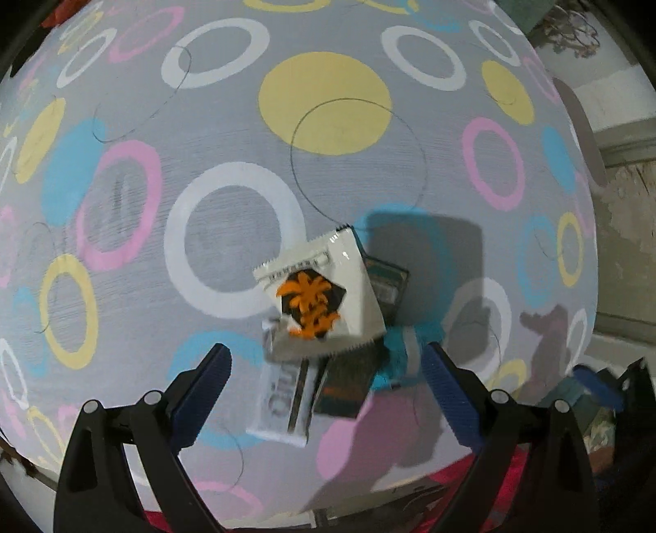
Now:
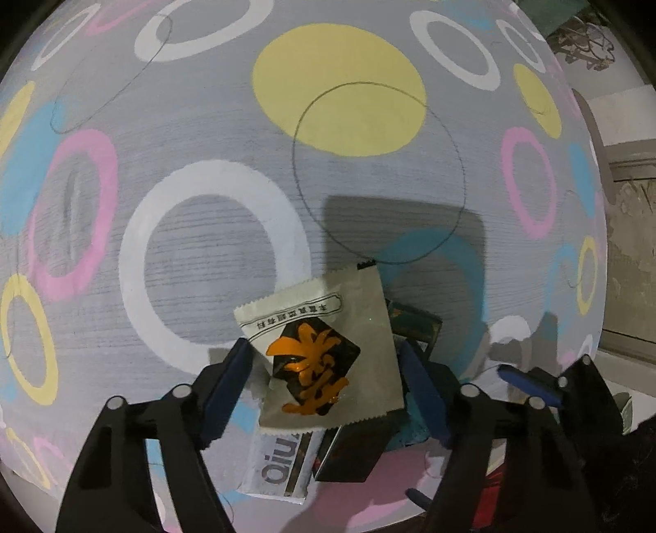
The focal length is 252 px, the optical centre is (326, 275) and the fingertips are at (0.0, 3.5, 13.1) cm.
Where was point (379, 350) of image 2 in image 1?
[360, 292]
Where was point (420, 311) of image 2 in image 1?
[390, 263]
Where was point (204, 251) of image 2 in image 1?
[229, 224]
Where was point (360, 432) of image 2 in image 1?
[348, 366]
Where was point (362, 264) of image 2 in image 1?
[339, 227]
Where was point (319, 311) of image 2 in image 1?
[312, 264]
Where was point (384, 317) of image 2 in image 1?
[362, 267]
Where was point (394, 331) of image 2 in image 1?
[371, 278]
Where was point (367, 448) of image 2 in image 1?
[356, 383]
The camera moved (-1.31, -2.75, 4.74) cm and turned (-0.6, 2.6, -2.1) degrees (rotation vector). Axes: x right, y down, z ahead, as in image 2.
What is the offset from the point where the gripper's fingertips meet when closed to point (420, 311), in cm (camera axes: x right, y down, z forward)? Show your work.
In image 1: (390, 263)
Lens distortion: small
Without the rotation = (390, 263) rotated by (0.6, -2.6, 2.1) degrees = (378, 263)
Shift in y = 263 - 311 = -48 px
Pixels from centre = 263 - 275 = -12 px
Depth = (focal length · move down - pixels from centre · move ahead) / shift = (252 · (-2.75) - (-12) · 4.74) / (-48) = (-693 - (-56.88)) / (-48) = -636.12 / (-48) = 13.3 cm
Right of the camera ≈ 5.2 cm
Down from the camera ≈ 2.0 cm
Offset = (right, down, depth) - fingertips = (5.2, 2.0, 13.3) - (0.0, 3.5, 13.1) = (5.2, -1.5, 0.2) cm
Between the fingers? no
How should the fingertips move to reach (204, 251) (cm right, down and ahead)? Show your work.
In image 1: (229, 224)
Lens distortion: too large to triangulate
Depth ≈ 11.1 cm
Right of the camera ≈ -5.9 cm
Down from the camera ≈ -1.2 cm
Offset = (right, down, depth) - fingertips = (-5.9, -1.2, 11.1) - (0.0, 3.5, 13.1) = (-5.9, -4.7, -2.0) cm
Between the fingers? no
